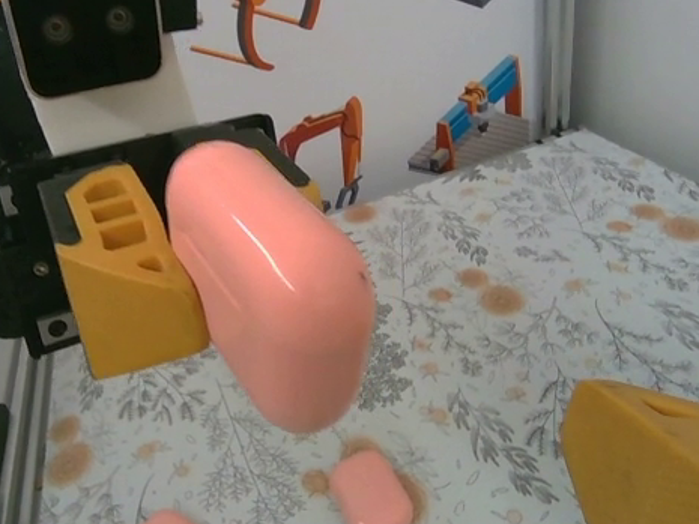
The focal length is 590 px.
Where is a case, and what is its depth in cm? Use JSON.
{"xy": [272, 281], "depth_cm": 9.8}
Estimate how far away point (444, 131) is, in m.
0.821
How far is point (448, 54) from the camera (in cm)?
76.9
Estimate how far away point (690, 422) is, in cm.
7.6
